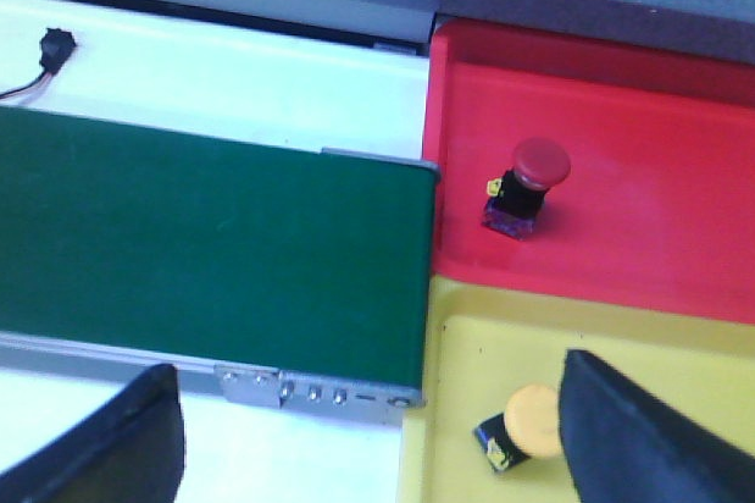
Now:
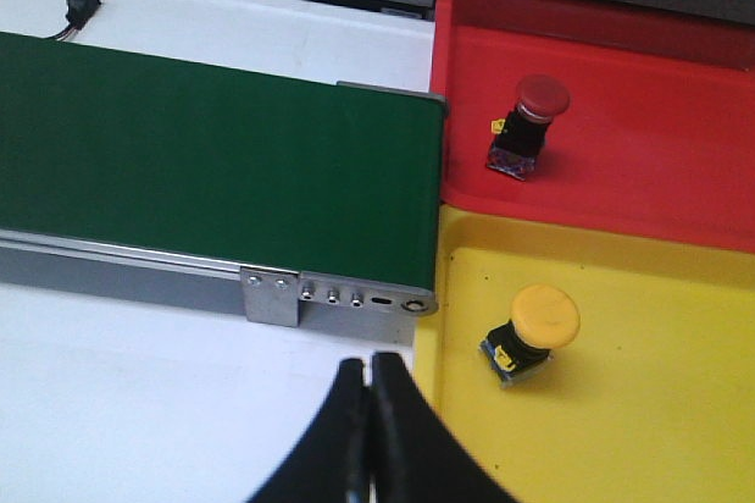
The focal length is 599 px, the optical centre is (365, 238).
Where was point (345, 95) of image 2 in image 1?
[329, 166]
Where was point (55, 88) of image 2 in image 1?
[22, 161]
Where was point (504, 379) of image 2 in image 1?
[497, 470]
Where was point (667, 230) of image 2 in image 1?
[671, 302]
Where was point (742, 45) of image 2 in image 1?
[753, 85]
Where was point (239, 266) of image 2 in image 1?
[216, 363]
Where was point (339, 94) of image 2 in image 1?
[323, 164]
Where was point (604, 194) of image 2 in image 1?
[605, 254]
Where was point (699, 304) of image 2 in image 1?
[703, 378]
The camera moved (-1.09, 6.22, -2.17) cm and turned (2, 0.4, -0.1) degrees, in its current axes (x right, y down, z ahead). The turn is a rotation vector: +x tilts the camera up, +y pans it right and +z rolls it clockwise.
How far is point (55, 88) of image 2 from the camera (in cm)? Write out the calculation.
Match in image 1: (22, 161)
Lens distortion: small
Without the rotation = (22, 161) rotated by (-2, -0.4, 0.1) degrees = (18, 181)
Shift in y = 181 - 88 = 93 px
Pixels from centre = 181 - 238 = -57 px
Depth = (focal length · move down - pixels from centre · move ahead) / shift = (599 · 6.22 - (-57) · (-2.17)) / 93 = (3725.78 - 123.69) / 93 = 3602.09 / 93 = 38.7 cm
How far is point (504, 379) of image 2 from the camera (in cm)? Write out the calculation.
Match in image 1: (497, 470)
Lens distortion: small
Without the rotation = (497, 470) rotated by (-2, -0.4, 0.1) degrees = (494, 494)
Shift in y = 494 - 379 = 115 px
Pixels from centre = 494 - 238 = 256 px
Depth = (focal length · move down - pixels from centre · move ahead) / shift = (599 · 6.22 - 256 · (-2.17)) / 115 = (3725.78 - (-555.52)) / 115 = 4281.3 / 115 = 37.2 cm
